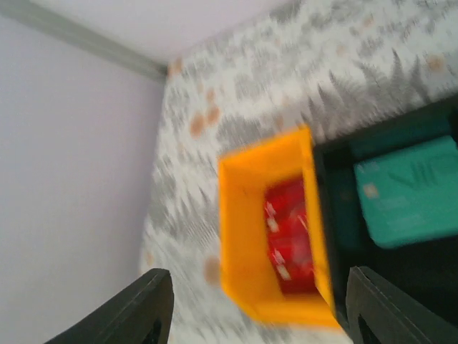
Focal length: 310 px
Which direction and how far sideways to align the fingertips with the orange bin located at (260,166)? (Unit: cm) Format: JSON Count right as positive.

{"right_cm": -0.4}

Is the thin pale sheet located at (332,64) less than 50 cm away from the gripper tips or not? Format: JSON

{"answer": true}

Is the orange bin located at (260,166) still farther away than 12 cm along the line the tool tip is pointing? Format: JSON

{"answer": true}

